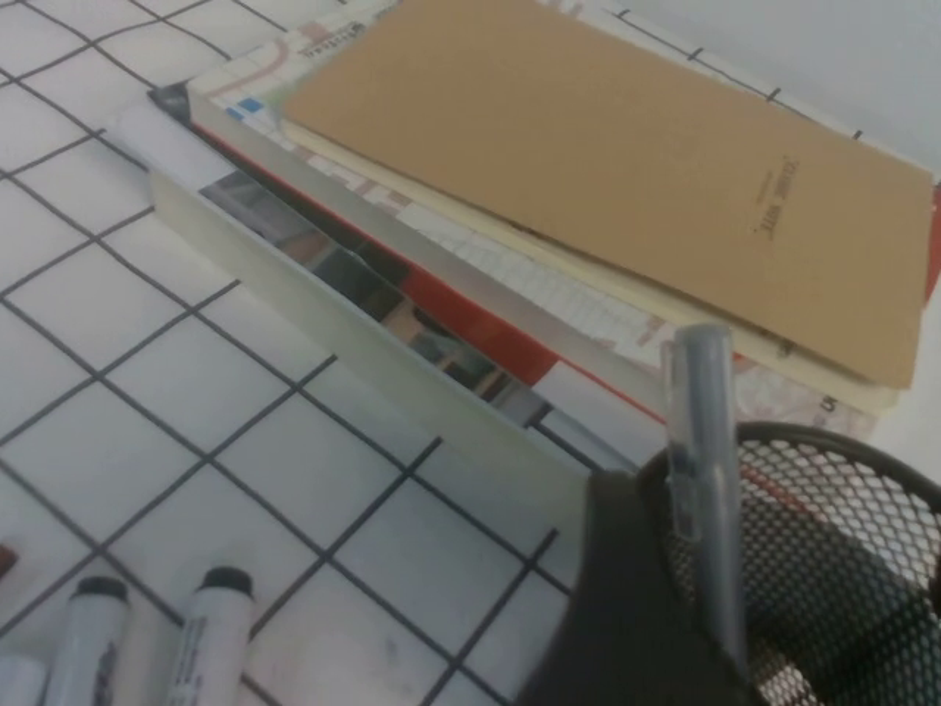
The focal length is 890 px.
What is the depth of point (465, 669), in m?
0.241
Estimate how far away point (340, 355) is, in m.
0.301
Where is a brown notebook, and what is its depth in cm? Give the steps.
Location: (662, 172)
Opposite edges: (358, 42), (924, 286)
Span in the image = √((924 − 358)² + (286 − 42)²) = 616 px
True span ≈ 20.8 cm
Distance from the camera = focal length × true span / span in the image = 890 × 20.8 / 616 = 30.1 cm
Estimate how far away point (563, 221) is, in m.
0.275
